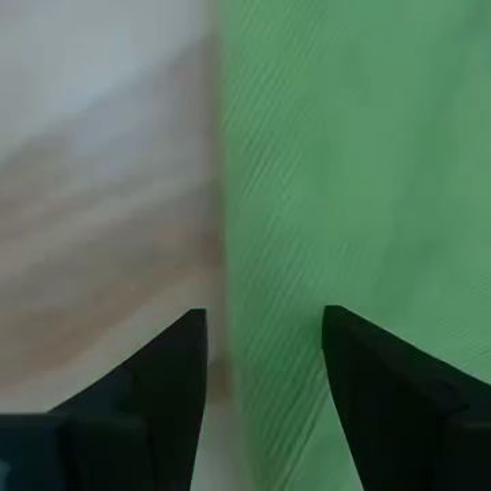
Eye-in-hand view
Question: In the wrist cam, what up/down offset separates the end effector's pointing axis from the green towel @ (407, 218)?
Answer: 1.8 centimetres up

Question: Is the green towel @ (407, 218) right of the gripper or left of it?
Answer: right

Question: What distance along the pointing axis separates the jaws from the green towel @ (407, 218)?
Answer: 3.7 centimetres

